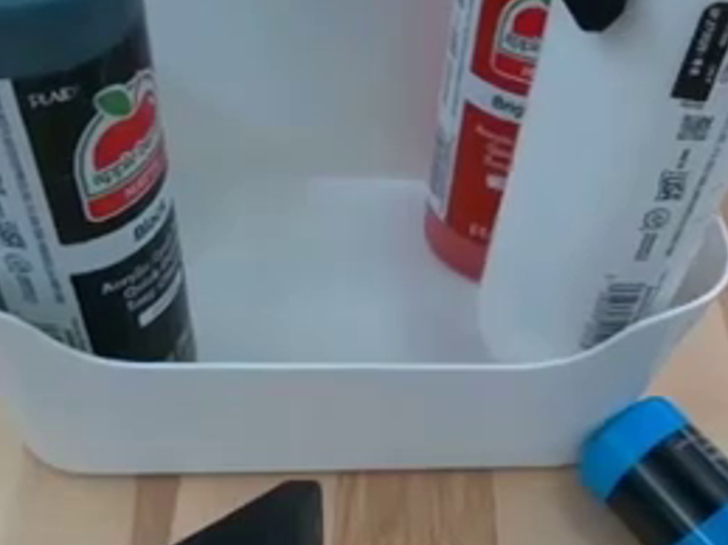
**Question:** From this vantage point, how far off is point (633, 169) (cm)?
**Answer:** 18.4

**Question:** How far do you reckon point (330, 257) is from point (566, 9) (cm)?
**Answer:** 16.2

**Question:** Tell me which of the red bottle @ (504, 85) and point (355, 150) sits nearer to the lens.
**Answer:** red bottle @ (504, 85)

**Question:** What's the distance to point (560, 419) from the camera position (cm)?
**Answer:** 24.5

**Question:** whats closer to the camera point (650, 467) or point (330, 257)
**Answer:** point (650, 467)

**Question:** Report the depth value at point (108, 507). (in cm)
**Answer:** 25.6

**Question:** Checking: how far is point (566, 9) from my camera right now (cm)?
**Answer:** 17.4

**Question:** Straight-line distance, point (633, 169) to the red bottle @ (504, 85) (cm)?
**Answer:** 8.5

